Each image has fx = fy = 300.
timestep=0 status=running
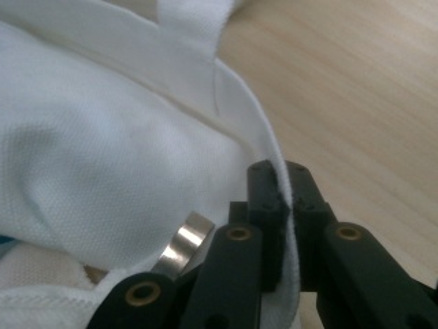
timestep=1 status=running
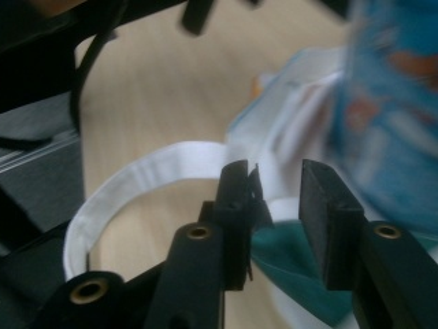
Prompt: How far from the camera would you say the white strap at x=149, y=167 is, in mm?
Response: 250

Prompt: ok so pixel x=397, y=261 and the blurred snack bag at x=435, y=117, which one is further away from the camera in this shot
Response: blurred snack bag at x=435, y=117

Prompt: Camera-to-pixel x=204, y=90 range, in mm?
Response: 311

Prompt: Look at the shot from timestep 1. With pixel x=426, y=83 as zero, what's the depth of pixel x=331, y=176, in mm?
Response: -26

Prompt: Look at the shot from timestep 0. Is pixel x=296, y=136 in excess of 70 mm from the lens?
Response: yep

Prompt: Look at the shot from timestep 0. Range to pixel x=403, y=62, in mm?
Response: 174

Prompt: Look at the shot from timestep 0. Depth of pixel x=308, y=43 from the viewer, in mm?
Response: 190

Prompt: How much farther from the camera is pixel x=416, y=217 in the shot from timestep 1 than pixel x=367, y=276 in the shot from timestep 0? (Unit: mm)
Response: 98

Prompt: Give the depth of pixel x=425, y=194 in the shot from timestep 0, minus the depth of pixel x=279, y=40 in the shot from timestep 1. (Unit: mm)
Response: -188

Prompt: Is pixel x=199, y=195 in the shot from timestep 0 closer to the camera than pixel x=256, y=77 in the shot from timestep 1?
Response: yep

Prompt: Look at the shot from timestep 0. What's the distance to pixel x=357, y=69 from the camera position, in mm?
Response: 178

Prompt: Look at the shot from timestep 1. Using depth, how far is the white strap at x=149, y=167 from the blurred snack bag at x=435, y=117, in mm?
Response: 200

